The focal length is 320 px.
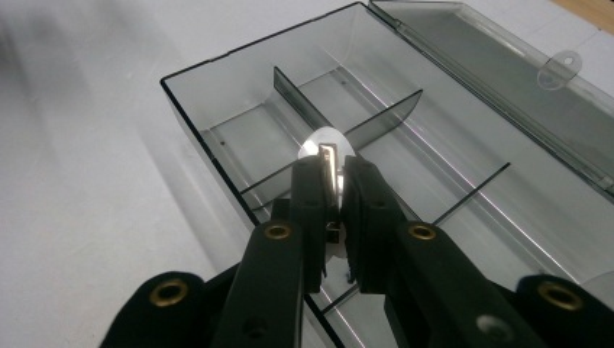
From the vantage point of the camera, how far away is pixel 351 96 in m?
0.200

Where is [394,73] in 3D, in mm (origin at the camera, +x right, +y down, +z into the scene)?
(53, -61, 188)

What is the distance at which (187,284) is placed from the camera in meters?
0.060

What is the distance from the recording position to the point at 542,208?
167mm

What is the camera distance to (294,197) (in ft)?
0.267

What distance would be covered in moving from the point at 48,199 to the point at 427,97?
0.677ft

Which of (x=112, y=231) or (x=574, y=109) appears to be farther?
(x=574, y=109)

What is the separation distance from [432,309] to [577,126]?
21.6 cm

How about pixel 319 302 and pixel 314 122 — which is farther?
pixel 314 122

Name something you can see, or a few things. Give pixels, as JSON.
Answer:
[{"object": "box", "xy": [190, 105]}]

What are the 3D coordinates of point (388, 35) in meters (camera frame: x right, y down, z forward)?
(0.046, -0.078, 0.174)

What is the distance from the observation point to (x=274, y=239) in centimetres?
6.9

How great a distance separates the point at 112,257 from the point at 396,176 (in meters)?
0.146

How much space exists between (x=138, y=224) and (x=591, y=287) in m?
0.219

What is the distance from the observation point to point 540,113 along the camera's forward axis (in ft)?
0.665

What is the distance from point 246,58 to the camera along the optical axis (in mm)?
158

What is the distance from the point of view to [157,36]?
0.221 meters
